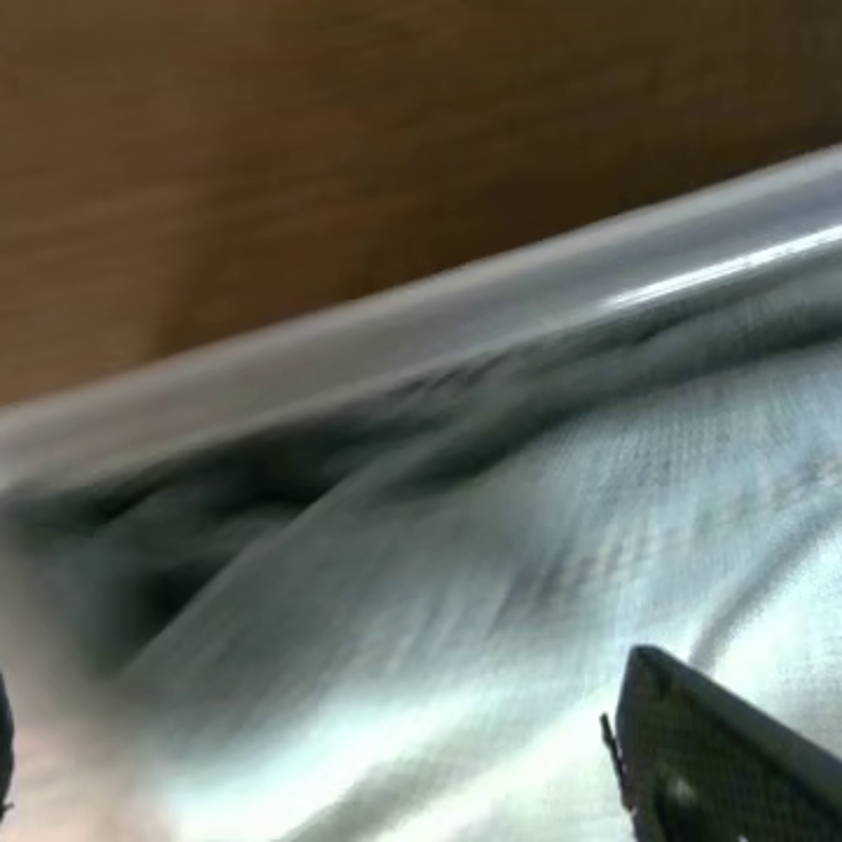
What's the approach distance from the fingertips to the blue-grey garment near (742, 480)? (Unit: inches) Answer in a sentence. Along the tool axis, the blue-grey garment near (742, 480) sits beyond the tool tip by 5 inches.
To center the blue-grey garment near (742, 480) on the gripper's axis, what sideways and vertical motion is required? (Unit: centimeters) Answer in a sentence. The in-plane displacement from the gripper axis to the blue-grey garment near (742, 480) amounts to 13 centimeters right and 5 centimeters down.
